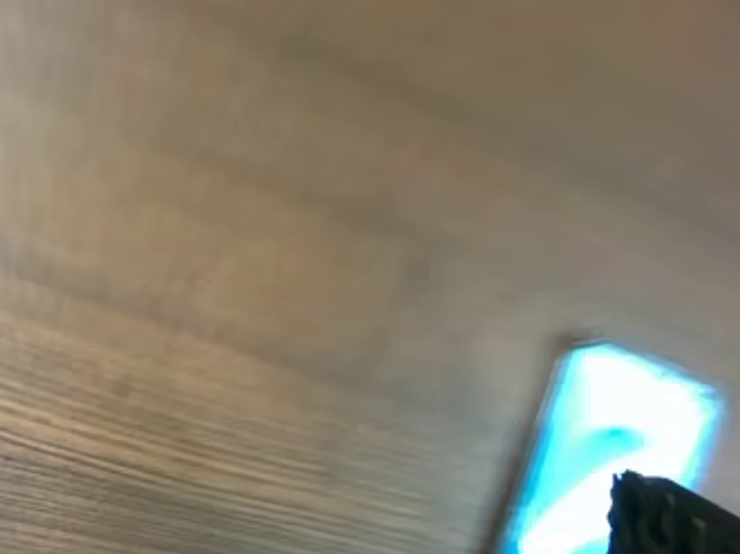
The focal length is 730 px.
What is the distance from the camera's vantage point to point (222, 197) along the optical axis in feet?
0.768

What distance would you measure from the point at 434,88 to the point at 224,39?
0.078m

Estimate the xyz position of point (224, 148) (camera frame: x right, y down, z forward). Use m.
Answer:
(-0.048, -0.042, 0.233)

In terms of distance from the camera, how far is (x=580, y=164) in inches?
11.45

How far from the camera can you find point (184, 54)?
0.227m

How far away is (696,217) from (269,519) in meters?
0.211

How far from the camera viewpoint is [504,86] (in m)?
0.275

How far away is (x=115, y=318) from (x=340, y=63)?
115 mm

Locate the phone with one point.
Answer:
(589, 490)

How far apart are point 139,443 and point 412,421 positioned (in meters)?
0.096

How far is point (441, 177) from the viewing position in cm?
26.6

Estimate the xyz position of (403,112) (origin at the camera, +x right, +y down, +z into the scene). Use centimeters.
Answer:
(1.1, -5.8, 25.9)

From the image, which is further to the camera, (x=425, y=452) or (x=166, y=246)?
(x=425, y=452)

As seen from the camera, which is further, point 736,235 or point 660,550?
point 736,235

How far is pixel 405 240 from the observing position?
0.261m

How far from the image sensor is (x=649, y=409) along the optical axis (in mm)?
301

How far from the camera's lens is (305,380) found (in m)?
0.248

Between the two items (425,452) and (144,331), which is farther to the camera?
(425,452)
